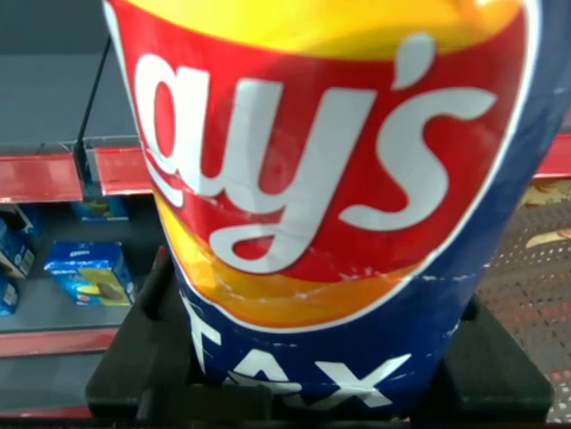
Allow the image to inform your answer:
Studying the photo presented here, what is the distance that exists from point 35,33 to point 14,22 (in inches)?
1.27

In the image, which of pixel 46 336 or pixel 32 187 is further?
pixel 46 336

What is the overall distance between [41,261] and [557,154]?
75.5 centimetres

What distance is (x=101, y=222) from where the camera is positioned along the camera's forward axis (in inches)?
28.22

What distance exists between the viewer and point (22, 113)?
31.7 cm

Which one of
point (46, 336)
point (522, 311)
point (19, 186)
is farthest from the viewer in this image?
point (46, 336)

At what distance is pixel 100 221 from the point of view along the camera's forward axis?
717 mm

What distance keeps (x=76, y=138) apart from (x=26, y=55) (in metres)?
0.134

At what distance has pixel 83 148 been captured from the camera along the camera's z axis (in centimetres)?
31.0

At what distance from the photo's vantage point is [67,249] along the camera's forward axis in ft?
1.825

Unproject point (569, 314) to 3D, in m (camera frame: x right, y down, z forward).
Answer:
(0.282, 0.099, 0.397)

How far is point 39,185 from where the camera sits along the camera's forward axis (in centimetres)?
31.1

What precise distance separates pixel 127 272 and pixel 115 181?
31.1 centimetres

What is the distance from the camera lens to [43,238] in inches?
27.22

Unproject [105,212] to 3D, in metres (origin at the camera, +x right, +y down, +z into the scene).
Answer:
(-0.334, -0.003, 0.711)

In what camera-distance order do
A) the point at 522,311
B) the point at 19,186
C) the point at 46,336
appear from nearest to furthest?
1. the point at 19,186
2. the point at 522,311
3. the point at 46,336

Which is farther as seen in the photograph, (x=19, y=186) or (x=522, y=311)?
(x=522, y=311)

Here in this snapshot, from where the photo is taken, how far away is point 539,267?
0.415 meters

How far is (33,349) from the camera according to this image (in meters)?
0.627

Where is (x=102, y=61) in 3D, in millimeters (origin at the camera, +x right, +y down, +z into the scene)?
(-175, -146, 365)

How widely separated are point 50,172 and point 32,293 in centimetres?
43.2

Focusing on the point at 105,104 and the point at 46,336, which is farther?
the point at 46,336

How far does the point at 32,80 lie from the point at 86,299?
0.388 m
